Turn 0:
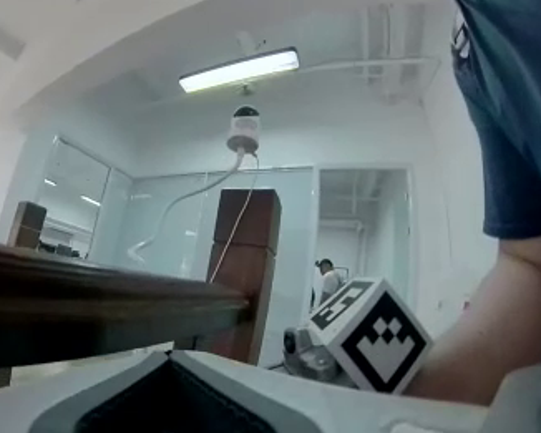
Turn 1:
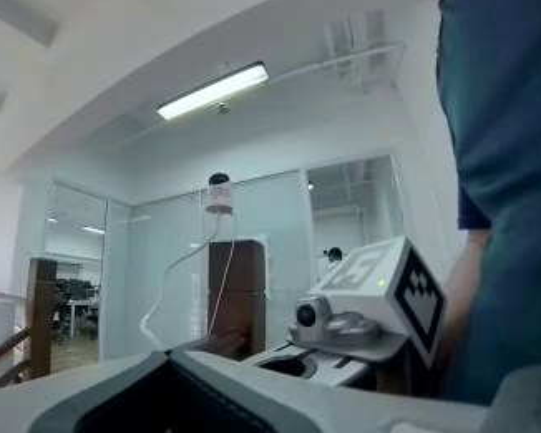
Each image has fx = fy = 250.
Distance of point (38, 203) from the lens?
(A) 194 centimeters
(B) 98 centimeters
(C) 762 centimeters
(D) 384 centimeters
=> A
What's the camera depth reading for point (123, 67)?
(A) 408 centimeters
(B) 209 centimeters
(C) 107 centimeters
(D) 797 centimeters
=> C
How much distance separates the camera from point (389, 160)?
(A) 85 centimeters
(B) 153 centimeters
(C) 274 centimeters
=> C
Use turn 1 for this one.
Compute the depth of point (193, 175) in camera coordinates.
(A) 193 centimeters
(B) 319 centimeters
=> B
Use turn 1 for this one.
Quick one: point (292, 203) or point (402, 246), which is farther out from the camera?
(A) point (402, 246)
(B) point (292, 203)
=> B
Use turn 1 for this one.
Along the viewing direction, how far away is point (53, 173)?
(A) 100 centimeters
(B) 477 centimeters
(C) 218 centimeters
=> C
